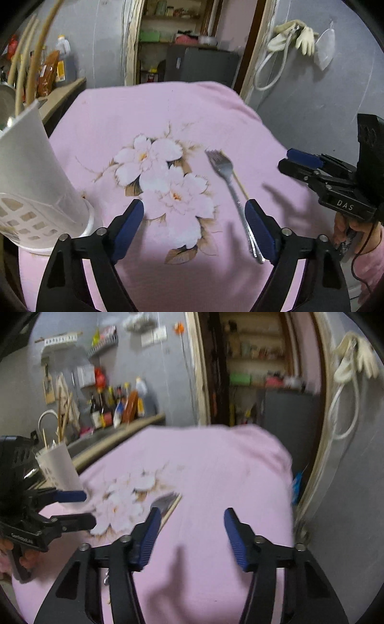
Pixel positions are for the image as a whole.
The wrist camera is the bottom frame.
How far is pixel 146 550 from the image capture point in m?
0.08

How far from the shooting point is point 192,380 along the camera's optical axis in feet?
2.16

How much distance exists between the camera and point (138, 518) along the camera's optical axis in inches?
8.01

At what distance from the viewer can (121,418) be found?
0.77 metres

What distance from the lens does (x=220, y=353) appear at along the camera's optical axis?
3.821 ft

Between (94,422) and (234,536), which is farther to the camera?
(94,422)

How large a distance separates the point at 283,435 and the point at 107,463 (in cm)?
111.8

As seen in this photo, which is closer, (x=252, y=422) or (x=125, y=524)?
(x=125, y=524)

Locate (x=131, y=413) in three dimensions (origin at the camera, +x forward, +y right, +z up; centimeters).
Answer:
(74.6, -33.6, 33.6)

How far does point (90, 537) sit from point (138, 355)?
95.4cm

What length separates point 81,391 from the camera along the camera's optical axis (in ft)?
2.32

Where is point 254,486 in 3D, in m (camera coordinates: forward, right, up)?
(0.221, 0.102, -0.023)

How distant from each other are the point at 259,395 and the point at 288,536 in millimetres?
1272

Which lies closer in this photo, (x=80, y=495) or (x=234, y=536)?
(x=234, y=536)

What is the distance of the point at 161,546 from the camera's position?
0.16 m

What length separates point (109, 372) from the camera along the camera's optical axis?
0.78 meters

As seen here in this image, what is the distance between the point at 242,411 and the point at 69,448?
6.412 ft
